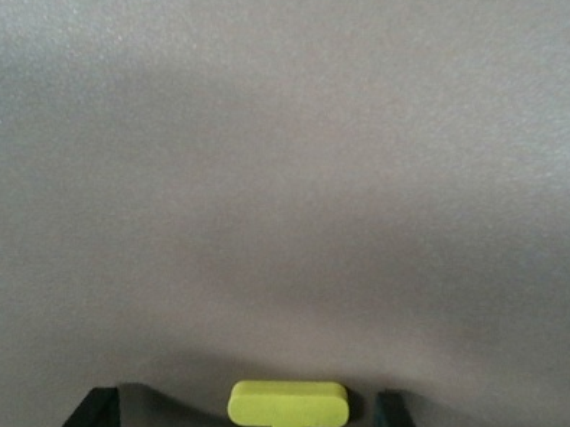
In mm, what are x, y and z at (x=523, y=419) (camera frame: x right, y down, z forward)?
(65, 56, 151)

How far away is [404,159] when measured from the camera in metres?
0.141

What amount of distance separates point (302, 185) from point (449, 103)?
0.137 feet

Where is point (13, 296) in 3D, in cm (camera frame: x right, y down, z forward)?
(-7.4, 2.3, 15.2)

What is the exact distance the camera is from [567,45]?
0.444 ft

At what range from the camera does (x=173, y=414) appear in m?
0.155

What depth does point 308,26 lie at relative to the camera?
13.7 cm

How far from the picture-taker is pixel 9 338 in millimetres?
154

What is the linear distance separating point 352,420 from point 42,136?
0.112 metres

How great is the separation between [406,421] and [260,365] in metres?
0.041

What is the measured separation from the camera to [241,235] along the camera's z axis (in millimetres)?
146

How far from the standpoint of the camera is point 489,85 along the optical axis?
138 mm

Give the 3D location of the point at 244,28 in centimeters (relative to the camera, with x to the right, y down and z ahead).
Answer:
(-1.0, -4.6, 13.8)

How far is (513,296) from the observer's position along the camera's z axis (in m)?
0.145

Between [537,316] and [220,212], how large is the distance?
0.286 feet

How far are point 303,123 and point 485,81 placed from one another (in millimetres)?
46

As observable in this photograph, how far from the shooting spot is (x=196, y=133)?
0.143 m

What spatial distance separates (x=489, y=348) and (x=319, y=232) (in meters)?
0.055
